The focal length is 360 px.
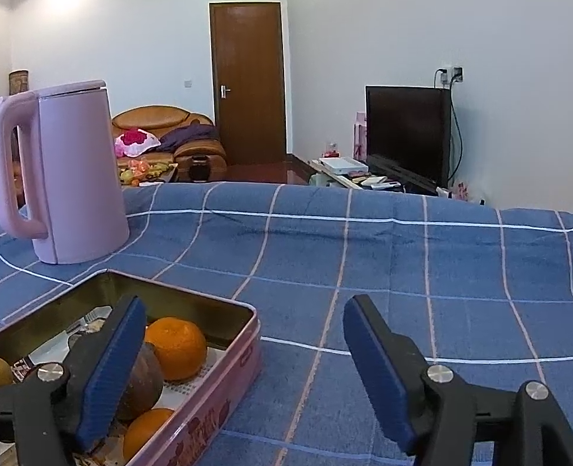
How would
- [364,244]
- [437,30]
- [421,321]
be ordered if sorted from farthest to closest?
[437,30] → [364,244] → [421,321]

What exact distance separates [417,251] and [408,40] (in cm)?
186.1

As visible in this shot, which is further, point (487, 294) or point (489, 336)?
point (487, 294)

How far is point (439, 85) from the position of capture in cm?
154.8

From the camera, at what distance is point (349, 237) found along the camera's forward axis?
1.252ft

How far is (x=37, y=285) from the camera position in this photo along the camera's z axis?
0.318 m

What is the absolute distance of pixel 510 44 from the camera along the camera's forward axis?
107.9 cm

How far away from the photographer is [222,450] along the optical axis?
0.572ft

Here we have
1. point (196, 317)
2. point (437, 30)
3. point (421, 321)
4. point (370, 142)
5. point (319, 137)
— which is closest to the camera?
point (196, 317)

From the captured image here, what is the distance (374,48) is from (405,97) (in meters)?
0.725

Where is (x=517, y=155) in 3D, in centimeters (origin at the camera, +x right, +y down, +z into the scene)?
(92.2, -27.7, 119.4)

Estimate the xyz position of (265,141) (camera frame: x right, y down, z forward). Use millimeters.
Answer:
(-248, -1130, 4369)

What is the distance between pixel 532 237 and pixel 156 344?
1.228 ft

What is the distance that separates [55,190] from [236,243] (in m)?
0.220

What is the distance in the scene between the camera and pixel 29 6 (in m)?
2.943

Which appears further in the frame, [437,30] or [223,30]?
[223,30]

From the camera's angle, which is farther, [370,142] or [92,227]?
[370,142]

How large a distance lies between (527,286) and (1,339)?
0.459m

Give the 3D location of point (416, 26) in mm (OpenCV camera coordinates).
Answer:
(745, -1092, 1645)

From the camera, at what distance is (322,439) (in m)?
0.183

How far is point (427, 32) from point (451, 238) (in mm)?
1697

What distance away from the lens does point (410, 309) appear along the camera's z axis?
0.995 ft

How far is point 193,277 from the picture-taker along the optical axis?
36.1 centimetres
